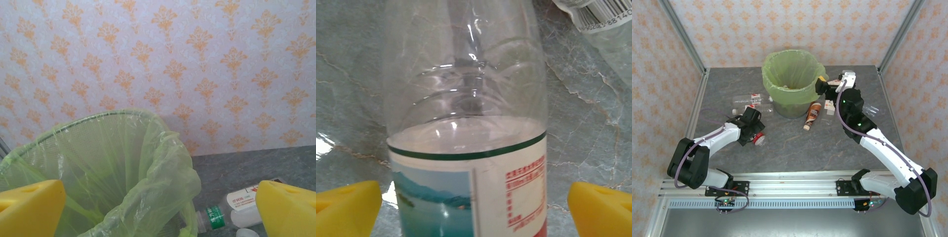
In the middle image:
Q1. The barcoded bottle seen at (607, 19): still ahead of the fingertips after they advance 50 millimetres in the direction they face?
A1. No

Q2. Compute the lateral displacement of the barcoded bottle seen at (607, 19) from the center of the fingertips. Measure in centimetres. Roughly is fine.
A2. Close to 6 centimetres to the right.

